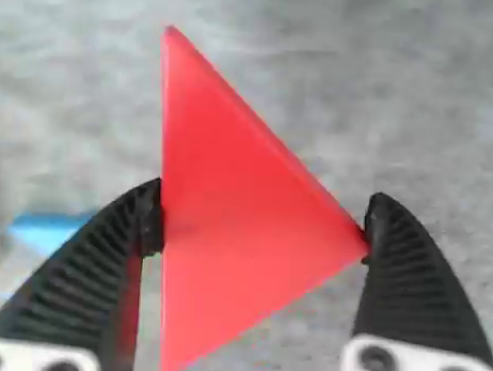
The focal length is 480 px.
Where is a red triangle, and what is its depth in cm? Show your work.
Pixel: (256, 233)
Opposite edges: (162, 202), (336, 202)
Size in pixels = 336 − 162 = 174 px
Actual size ≈ 4.2 cm
Depth = focal length × actual size ÷ size in pixels = 480 × 4.2 ÷ 174 = 11.6 cm
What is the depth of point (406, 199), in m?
0.189
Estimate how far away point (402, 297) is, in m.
0.088
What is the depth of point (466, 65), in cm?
17.0
